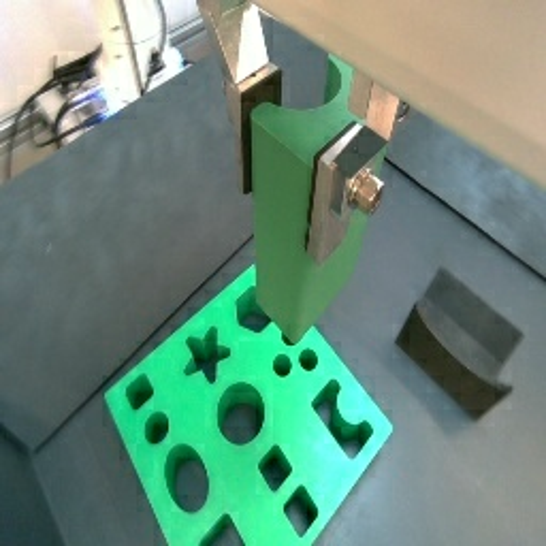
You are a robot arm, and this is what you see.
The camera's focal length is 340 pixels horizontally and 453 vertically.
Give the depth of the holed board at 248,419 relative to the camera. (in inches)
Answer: ~16.3in
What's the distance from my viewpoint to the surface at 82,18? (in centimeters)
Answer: ~70.2cm
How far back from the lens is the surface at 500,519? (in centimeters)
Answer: ~36.7cm
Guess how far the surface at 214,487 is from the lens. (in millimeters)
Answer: ~336mm
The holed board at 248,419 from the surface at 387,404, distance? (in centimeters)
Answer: ~17.7cm
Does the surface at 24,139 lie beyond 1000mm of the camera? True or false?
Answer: false
